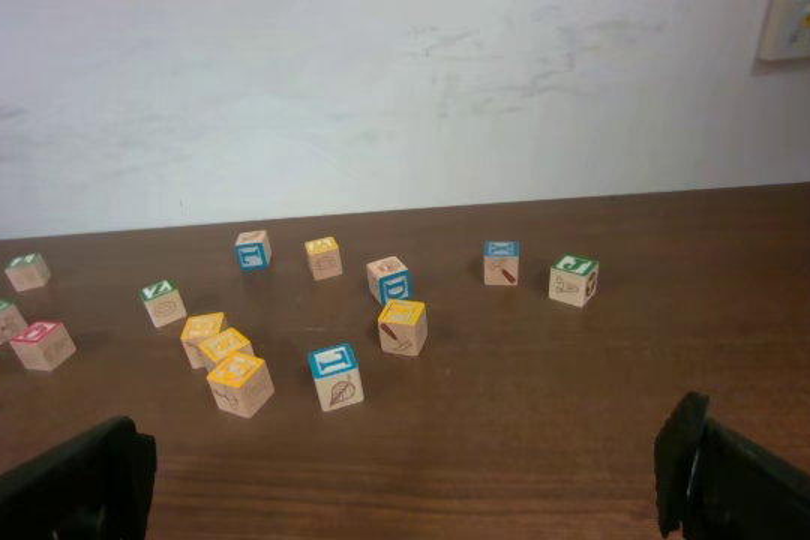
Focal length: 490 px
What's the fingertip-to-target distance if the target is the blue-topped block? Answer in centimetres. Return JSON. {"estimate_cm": 24.1}
